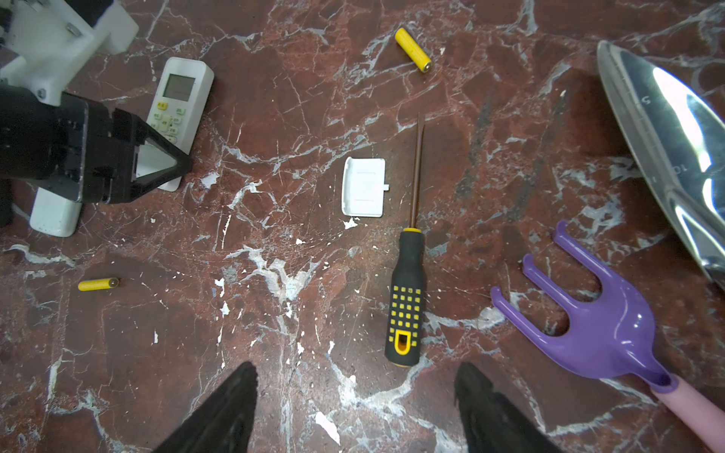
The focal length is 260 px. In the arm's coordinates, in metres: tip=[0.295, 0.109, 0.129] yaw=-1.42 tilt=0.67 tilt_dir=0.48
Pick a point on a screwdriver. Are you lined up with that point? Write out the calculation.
Screwdriver: pixel (406, 298)
Spot straight below the gripper: (386, 318)
Gap right in the image ≈ 0.018 m
Gap up in the image ≈ 0.018 m
Image right, in the arm's axes = (cos(yaw), sin(yaw)) = (cos(-1.42), sin(-1.42)) = (0.150, -0.989)
Image up, in the arm's axes = (-sin(yaw), cos(yaw)) = (0.989, 0.150)
Move = gap right · image right + gap up · image up = 0.018 · (0.150, -0.989) + 0.018 · (0.989, 0.150) = (0.021, -0.015) m
Target = tip + move = (0.295, 0.109) + (0.021, -0.015) = (0.316, 0.094) m
Length of the move = √(0.021² + (-0.015)²) = 0.026 m
Lined up (within 0.02 m)? 0.026 ≥ 0.02, so no
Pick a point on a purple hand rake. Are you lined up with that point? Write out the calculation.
Purple hand rake: pixel (600, 325)
Spot straight below the gripper: (386, 318)
Gap right in the image ≈ 0.145 m
Gap up in the image ≈ 0.002 m
Image right, in the arm's axes = (cos(yaw), sin(yaw)) = (cos(-1.42), sin(-1.42)) = (0.150, -0.989)
Image up, in the arm's axes = (-sin(yaw), cos(yaw)) = (0.989, 0.150)
Move = gap right · image right + gap up · image up = 0.145 · (0.150, -0.989) + 0.002 · (0.989, 0.150) = (0.024, -0.143) m
Target = tip + move = (0.295, 0.109) + (0.024, -0.143) = (0.319, -0.034) m
Length of the move = √(0.024² + (-0.143)²) = 0.145 m
Lined up (within 0.02 m)? 0.145 ≥ 0.02, so no
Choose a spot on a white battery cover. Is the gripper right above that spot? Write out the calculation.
White battery cover: pixel (363, 186)
Spot straight below the gripper: (386, 318)
Gap right in the image ≈ -0.017 m
Gap up in the image ≈ 0.105 m
Image right, in the arm's axes = (cos(yaw), sin(yaw)) = (cos(-1.42), sin(-1.42)) = (0.150, -0.989)
Image up, in the arm's axes = (-sin(yaw), cos(yaw)) = (0.989, 0.150)
Move = gap right · image right + gap up · image up = -0.017 · (0.150, -0.989) + 0.105 · (0.989, 0.150) = (0.101, 0.033) m
Target = tip + move = (0.295, 0.109) + (0.101, 0.033) = (0.396, 0.142) m
Length of the move = √(0.101² + 0.033²) = 0.106 m
Lined up (within 0.02 m)? 0.106 ≥ 0.02, so no
